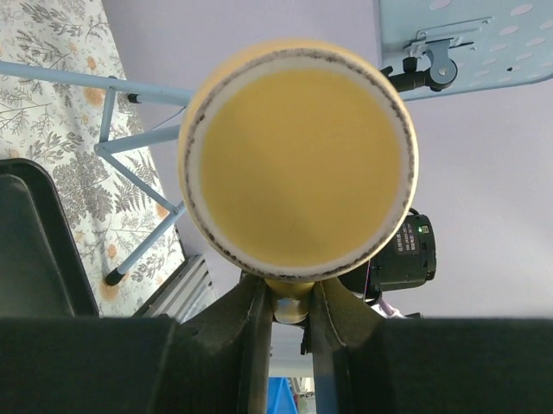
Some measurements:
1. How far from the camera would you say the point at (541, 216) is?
I'd say 28.2 inches.
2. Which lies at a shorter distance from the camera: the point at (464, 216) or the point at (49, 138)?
Should be the point at (49, 138).
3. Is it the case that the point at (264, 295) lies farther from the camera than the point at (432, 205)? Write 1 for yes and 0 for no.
0
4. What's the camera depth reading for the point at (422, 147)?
Roughly 27.8 inches from the viewpoint.
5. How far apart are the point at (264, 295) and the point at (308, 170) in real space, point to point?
Close to 1.4 inches.
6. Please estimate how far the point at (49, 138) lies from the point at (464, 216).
Around 28.8 inches.
